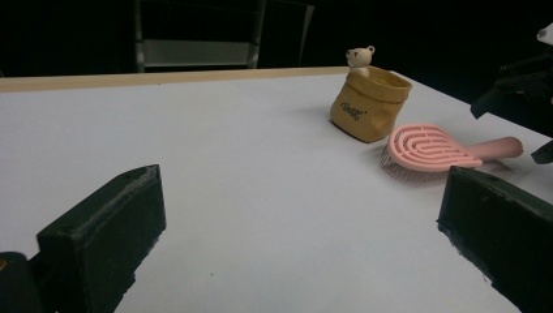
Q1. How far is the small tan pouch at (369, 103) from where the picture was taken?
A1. 337 millimetres

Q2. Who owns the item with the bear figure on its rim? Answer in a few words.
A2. Can't tell from the photo.

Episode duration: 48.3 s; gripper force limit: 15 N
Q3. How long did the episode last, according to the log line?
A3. The episode lasted 48.3 s.

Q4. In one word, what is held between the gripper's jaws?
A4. Nothing

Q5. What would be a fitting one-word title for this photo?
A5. Tabletop

